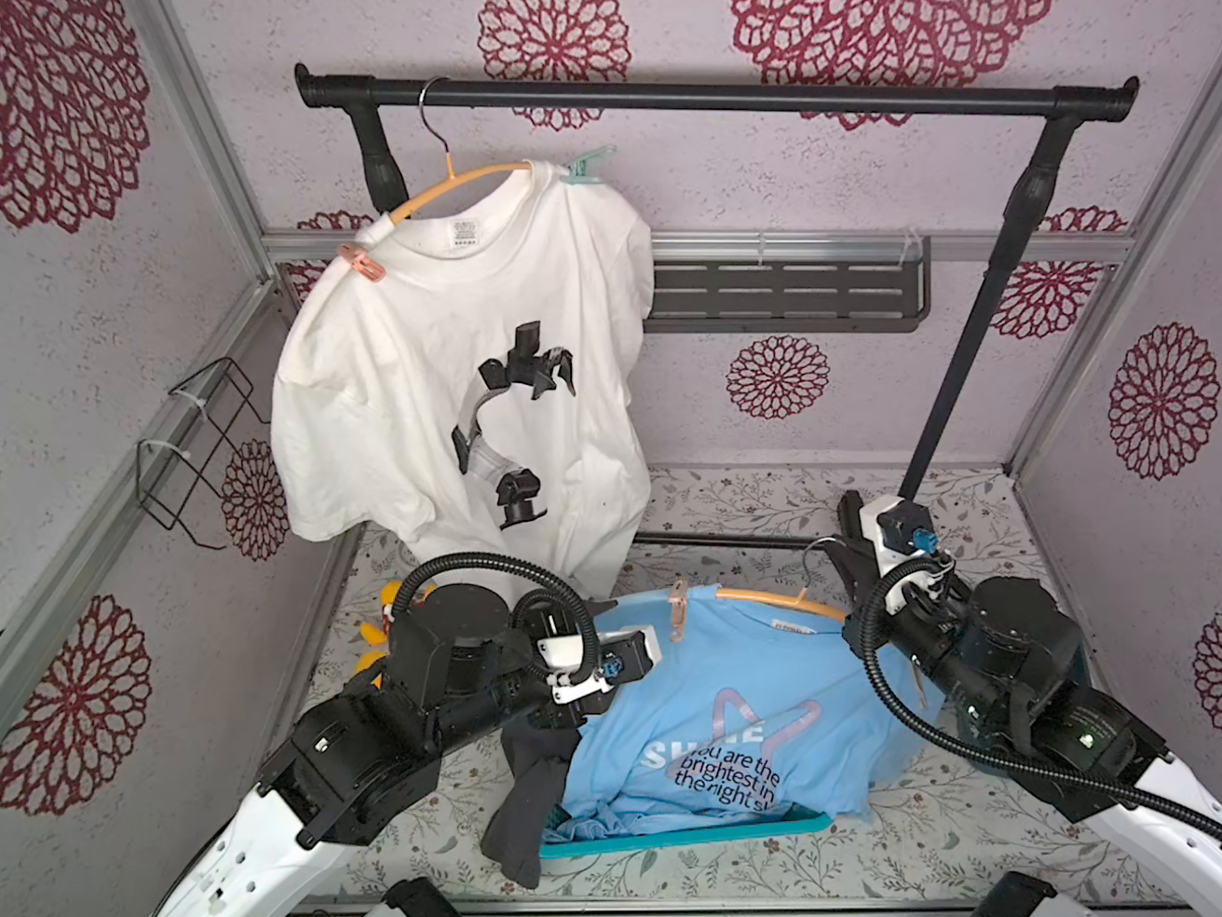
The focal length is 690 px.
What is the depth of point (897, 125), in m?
0.848
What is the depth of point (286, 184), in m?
0.894
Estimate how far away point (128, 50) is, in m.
0.734
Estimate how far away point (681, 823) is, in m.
0.769
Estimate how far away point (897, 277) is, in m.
0.957
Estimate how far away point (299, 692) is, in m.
0.986
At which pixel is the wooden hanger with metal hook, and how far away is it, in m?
(454, 179), 0.612 m
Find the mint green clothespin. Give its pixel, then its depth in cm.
(578, 174), 68.4 cm
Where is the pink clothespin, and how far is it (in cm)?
(371, 267), 58.1 cm
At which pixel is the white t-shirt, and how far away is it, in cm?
(374, 381), 65.6 cm
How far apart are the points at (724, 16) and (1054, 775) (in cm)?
81.3
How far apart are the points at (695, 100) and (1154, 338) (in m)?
0.767
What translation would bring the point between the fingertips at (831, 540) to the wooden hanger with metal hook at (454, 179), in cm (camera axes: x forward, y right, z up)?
-3.9, -34.3, 31.8
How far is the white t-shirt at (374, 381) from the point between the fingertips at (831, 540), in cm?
45.6
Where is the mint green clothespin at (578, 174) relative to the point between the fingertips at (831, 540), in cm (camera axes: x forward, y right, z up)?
3.3, -24.1, 36.0
